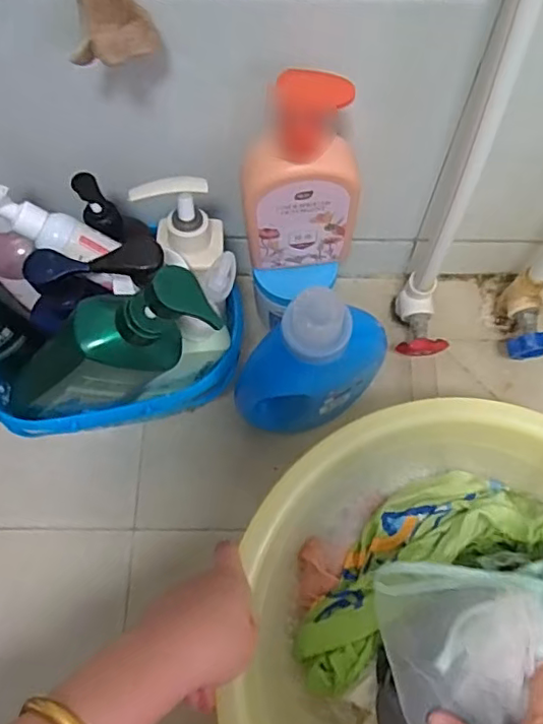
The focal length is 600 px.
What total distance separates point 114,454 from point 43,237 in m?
0.273

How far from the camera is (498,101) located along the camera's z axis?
38.2cm

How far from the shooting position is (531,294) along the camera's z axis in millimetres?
622

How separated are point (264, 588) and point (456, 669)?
16.2 cm

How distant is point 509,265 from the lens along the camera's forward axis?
723mm

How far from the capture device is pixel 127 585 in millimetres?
623

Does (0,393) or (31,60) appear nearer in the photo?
(31,60)

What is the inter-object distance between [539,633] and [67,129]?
0.593m

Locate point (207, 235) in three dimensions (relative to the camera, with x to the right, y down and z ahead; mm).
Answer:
(-56, -113, 537)

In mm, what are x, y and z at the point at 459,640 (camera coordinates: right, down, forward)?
(141, 209, 445)

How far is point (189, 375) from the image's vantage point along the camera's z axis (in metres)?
0.582

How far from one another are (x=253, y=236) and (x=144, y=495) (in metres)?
0.303

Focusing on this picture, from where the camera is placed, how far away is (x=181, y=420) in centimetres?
67.2

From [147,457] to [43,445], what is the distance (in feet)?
0.398

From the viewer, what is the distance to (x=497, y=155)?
0.596 meters

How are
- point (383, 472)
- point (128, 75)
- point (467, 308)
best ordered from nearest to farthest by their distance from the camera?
point (128, 75) < point (383, 472) < point (467, 308)

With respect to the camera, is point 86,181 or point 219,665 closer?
point 219,665

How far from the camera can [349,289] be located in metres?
0.709

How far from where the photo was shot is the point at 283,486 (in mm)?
487

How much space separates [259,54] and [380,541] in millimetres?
452

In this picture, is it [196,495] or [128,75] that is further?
[196,495]

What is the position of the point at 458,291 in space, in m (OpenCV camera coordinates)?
(0.226, -0.085, 0.715)

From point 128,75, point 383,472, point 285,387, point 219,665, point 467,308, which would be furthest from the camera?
point 467,308
